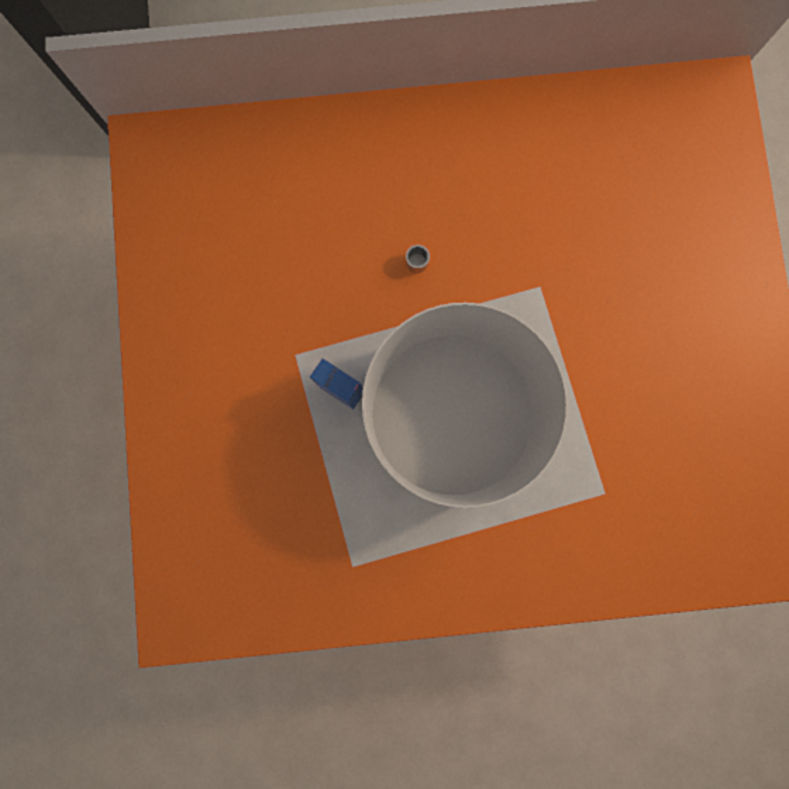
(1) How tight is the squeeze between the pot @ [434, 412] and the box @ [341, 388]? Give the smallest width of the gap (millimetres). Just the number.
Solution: 10
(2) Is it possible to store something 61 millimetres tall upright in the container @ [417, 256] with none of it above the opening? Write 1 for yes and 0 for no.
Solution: 0
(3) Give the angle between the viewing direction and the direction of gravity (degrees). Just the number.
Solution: 6
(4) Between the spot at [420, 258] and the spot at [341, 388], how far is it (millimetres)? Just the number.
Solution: 274
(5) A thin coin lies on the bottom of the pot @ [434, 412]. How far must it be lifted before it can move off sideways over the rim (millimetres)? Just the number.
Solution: 180
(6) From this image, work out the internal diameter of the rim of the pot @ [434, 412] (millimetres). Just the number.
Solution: 252
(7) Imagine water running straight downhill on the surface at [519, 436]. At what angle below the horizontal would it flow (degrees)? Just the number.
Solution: 1
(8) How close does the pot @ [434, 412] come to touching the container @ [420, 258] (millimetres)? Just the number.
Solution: 100
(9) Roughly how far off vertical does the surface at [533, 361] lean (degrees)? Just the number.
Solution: 1
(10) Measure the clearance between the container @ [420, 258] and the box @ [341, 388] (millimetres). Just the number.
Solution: 197
